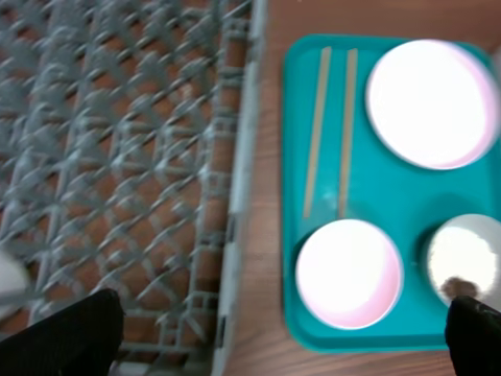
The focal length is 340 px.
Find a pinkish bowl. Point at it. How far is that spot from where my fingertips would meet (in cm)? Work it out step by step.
Where the fingertips would meet: at (282, 309), depth ≈ 9.5 cm
Pinkish bowl: at (349, 261), depth ≈ 41.9 cm
Ahead = object depth - fingertip depth = 41.9 - 9.5 = 32.4 cm
Right of the fingertips ≈ 7.9 cm
Down from the fingertips ≈ 5.6 cm
Total distance = √(ahead² + right² + down²) = √(32.4² + 7.9² + 5.6²) = 33.8 cm
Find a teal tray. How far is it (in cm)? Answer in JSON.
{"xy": [406, 197], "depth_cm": 44.9}
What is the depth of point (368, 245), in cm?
40.7
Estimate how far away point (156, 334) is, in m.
0.38
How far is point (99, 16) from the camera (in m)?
0.43
